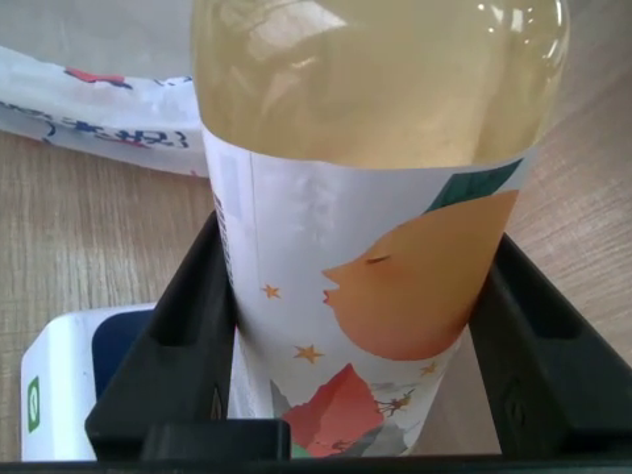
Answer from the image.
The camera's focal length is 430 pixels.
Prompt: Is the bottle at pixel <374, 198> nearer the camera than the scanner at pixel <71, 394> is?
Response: yes

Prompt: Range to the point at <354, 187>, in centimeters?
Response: The depth is 6.6 centimeters.

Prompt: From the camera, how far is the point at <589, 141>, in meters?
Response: Approximately 0.353 meters.

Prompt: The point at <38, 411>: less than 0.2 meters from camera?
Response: yes

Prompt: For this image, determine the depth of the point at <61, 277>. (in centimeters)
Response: I'd say 19.9 centimeters.

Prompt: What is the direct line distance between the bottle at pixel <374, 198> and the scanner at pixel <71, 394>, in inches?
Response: It's about 5.0 inches.

